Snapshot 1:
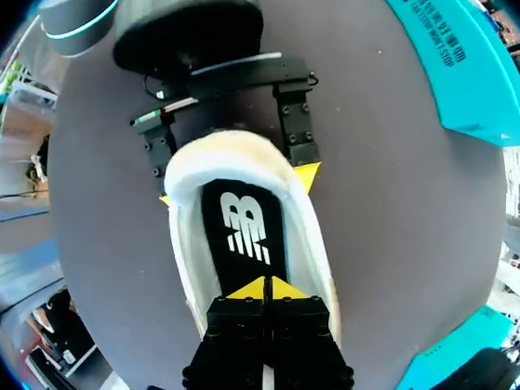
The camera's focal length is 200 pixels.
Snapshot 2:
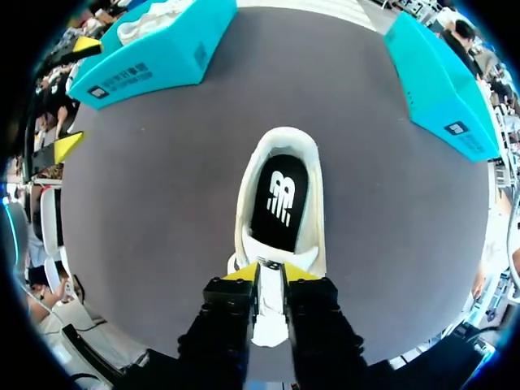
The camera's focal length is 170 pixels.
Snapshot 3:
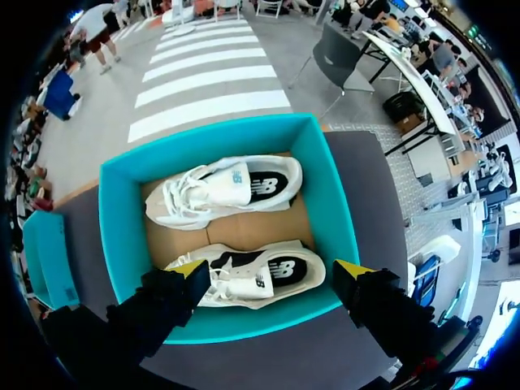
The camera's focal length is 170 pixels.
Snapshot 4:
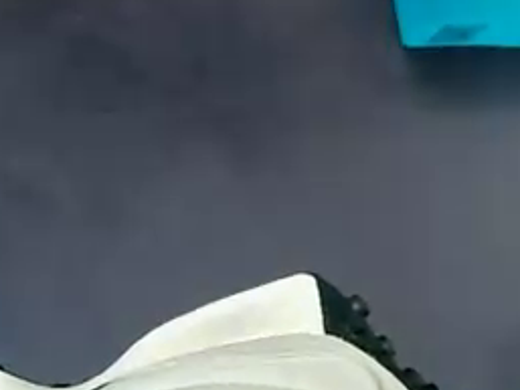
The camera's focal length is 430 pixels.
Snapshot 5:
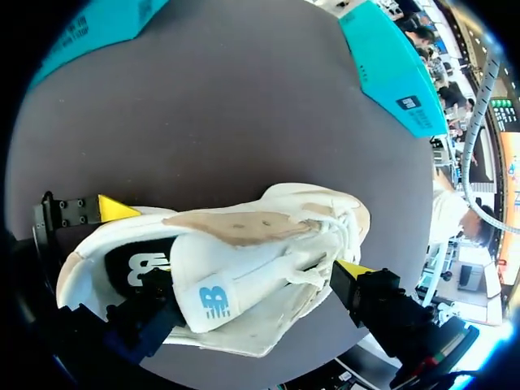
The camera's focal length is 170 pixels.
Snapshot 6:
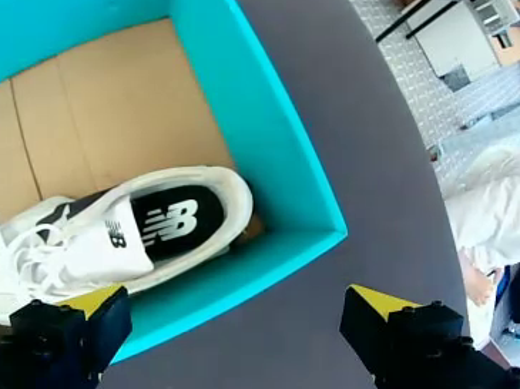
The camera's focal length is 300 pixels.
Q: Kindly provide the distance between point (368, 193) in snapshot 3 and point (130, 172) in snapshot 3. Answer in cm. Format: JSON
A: {"result_cm": 54.9}
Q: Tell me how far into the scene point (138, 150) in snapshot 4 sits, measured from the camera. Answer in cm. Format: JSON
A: {"result_cm": 38.5}
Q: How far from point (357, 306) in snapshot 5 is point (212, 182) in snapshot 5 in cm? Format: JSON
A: {"result_cm": 15.6}
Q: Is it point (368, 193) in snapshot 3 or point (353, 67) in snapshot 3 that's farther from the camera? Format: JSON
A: {"result": "point (353, 67) in snapshot 3"}
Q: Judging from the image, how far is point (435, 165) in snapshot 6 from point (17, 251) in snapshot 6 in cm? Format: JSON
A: {"result_cm": 180.1}
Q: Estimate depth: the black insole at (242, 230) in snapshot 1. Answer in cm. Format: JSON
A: {"result_cm": 14.3}
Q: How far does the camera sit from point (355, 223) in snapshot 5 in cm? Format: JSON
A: {"result_cm": 13.3}
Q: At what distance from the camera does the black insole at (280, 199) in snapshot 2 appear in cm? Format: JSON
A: {"result_cm": 19.3}
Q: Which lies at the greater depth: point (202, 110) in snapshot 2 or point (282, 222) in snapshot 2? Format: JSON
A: {"result": "point (202, 110) in snapshot 2"}
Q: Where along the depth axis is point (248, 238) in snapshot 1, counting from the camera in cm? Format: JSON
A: {"result_cm": 14.4}
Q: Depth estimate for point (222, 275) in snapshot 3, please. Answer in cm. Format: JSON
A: {"result_cm": 22.4}
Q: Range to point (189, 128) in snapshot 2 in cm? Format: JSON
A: {"result_cm": 23.3}
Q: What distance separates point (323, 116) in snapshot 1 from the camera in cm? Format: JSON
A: {"result_cm": 18.0}
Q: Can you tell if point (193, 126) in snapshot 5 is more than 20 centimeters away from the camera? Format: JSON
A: {"result": false}
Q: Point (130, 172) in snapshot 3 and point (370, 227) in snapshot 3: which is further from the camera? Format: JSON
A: {"result": "point (370, 227) in snapshot 3"}
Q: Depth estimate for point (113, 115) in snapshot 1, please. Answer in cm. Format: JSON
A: {"result_cm": 18.5}
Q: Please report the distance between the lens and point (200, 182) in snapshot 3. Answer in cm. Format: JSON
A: {"result_cm": 24.5}
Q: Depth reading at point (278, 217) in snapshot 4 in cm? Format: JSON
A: {"result_cm": 37.9}
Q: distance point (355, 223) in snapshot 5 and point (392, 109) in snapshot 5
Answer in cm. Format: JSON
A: {"result_cm": 36.2}
